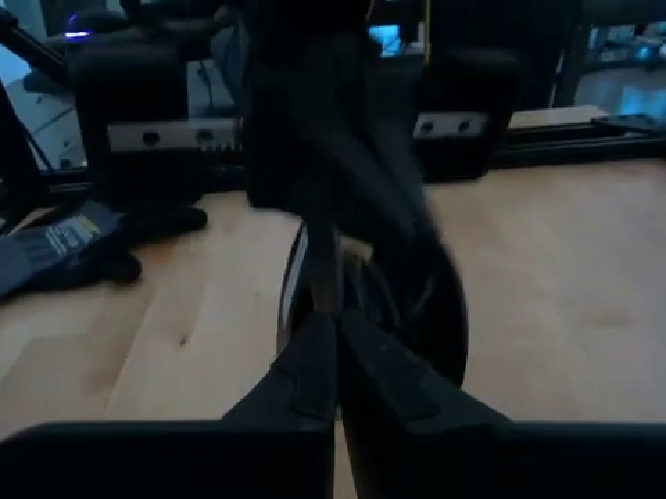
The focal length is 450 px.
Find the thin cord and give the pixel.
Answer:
(447, 318)

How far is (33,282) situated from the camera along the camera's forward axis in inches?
14.59

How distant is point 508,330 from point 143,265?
307mm

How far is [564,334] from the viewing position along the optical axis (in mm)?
305

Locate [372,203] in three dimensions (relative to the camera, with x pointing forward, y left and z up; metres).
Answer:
(0.145, -0.012, 0.015)

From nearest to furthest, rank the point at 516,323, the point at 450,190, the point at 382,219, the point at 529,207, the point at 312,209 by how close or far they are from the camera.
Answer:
the point at 382,219
the point at 312,209
the point at 516,323
the point at 529,207
the point at 450,190

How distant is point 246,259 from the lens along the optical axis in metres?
0.40

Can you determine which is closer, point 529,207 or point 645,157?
point 529,207

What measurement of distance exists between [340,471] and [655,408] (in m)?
0.17

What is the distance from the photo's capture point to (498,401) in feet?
0.87

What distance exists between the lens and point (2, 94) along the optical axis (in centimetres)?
44.5

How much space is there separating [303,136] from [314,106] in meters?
0.01

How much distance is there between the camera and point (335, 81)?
0.581ft

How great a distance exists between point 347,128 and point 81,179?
0.48 meters

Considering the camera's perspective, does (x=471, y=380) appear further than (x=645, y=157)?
No

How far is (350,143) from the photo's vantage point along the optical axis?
159 millimetres

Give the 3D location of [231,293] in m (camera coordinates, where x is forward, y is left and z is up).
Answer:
(0.362, 0.083, -0.035)

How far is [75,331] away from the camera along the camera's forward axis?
331 mm
